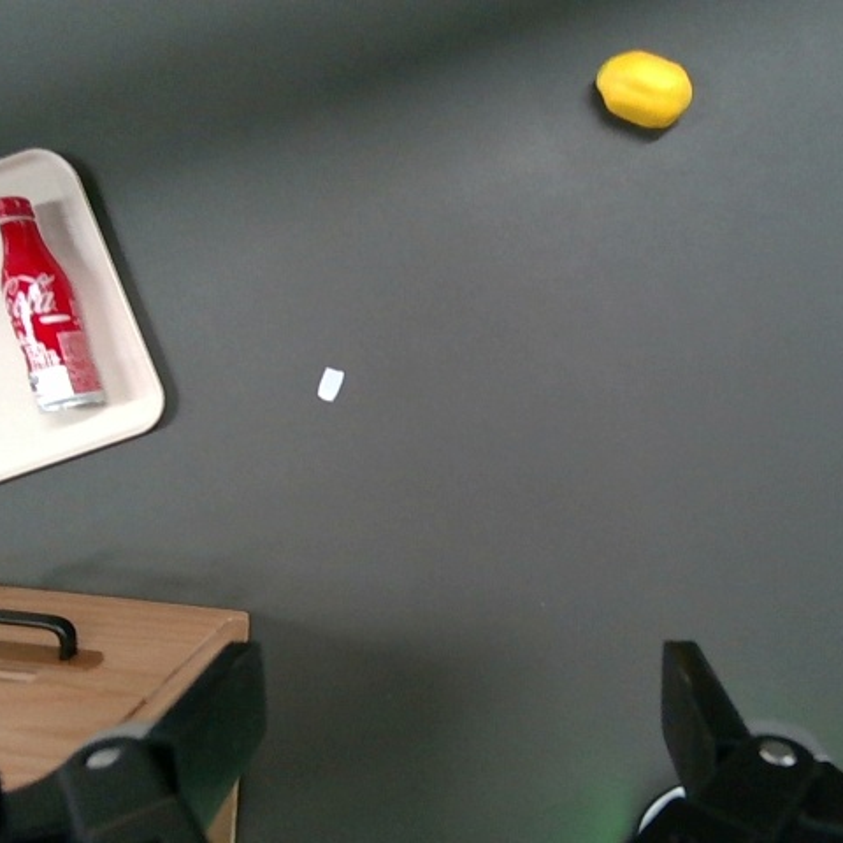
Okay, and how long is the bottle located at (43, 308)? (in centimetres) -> 18.6 centimetres
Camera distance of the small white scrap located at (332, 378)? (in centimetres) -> 63.8 centimetres
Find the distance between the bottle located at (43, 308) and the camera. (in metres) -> 0.582 metres
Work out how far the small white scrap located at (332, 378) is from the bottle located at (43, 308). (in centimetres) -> 25.3 centimetres
